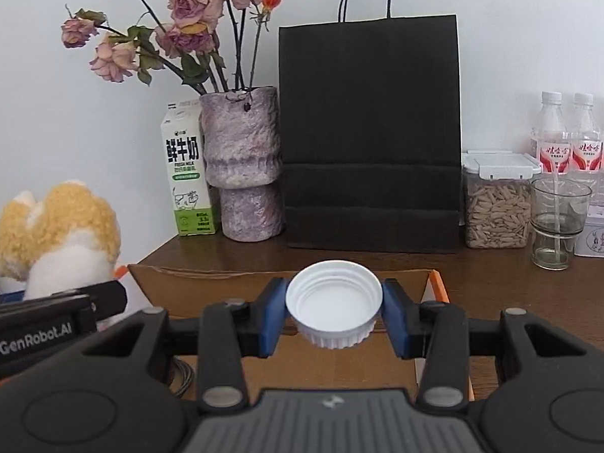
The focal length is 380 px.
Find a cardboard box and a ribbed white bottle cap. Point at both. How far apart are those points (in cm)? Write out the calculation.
Cardboard box: pixel (317, 368), depth ≈ 31.5 cm
Ribbed white bottle cap: pixel (334, 303), depth ≈ 12.4 cm
Difference across the image ≈ 12.0 cm
Depth difference = 31.5 − 12.4 = 19.1 cm
Straight-line distance = √(difference across the image² + depth difference²) = √(12.0² + 19.1²) = 22.6 cm
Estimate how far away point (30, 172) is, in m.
0.859
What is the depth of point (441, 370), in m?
0.064
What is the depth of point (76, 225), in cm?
17.1
